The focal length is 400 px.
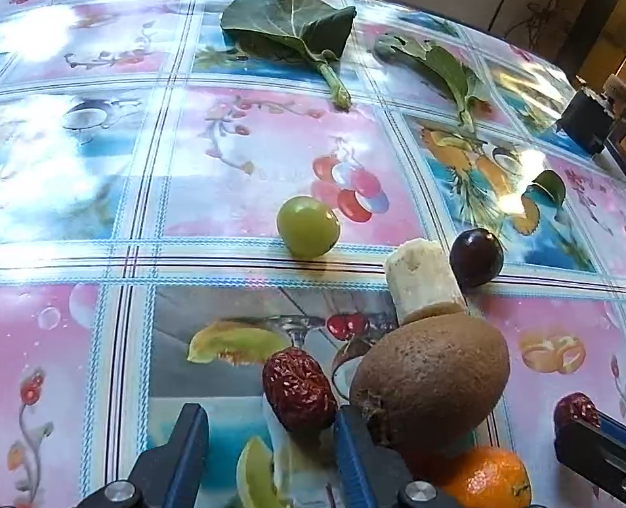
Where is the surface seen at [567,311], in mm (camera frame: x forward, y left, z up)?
(196, -146, -27)

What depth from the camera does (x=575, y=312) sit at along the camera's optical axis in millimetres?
198

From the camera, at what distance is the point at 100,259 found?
0.481 ft

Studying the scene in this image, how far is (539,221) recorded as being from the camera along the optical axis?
23.8cm

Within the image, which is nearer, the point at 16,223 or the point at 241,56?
the point at 16,223

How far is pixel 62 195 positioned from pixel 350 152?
15.2cm

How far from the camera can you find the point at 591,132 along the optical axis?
340mm

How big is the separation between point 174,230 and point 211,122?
0.082 metres

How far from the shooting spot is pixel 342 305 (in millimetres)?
160

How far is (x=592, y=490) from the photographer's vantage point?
0.444 ft

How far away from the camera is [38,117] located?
193 mm

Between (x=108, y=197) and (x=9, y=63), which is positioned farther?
(x=9, y=63)

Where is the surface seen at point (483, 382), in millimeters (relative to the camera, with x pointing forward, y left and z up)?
(108, -52, -36)

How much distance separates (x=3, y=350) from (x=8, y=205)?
77 millimetres

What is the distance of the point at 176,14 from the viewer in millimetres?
294

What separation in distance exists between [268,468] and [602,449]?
124mm

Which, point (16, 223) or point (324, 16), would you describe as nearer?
point (16, 223)

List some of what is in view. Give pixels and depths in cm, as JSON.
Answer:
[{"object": "dark plum", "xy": [476, 257], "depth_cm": 17.3}, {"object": "green grape", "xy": [309, 227], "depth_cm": 15.7}, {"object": "mandarin", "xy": [486, 478], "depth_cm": 10.2}, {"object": "brown kiwi", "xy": [435, 380], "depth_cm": 10.4}]
